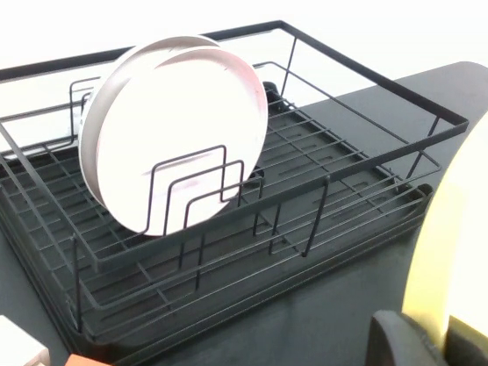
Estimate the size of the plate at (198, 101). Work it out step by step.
True size ≈ 18.8 cm
Opposite edges: (124, 225), (236, 56)
Apparent size = √((236 - 124)² + (225 - 56)²) = 203 px
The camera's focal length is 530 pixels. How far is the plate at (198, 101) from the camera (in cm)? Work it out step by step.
Distance = focal length × true size / apparent size = 530 × 18.8 / 203 = 49.1 cm
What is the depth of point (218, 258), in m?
0.524
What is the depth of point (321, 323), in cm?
48.9
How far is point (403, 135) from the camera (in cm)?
77.4
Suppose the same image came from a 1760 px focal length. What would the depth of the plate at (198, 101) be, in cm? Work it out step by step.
Distance = focal length × true size / apparent size = 1760 × 18.8 / 203 = 163.0 cm
